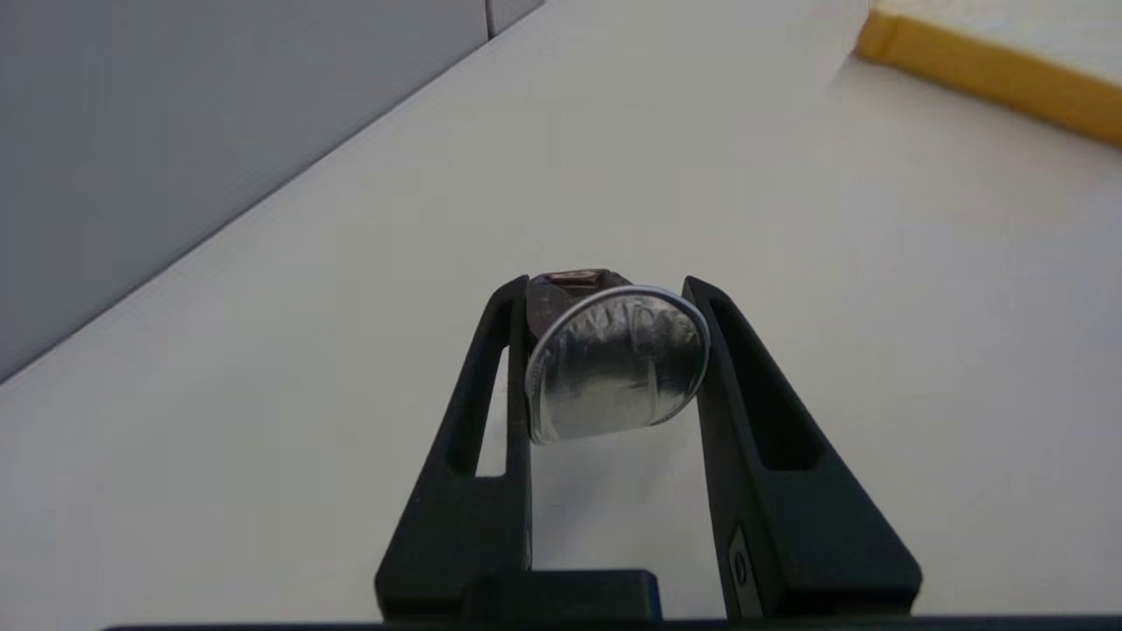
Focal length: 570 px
the coffee capsule near column 616, row 365 width, estimated: 3.2 centimeters
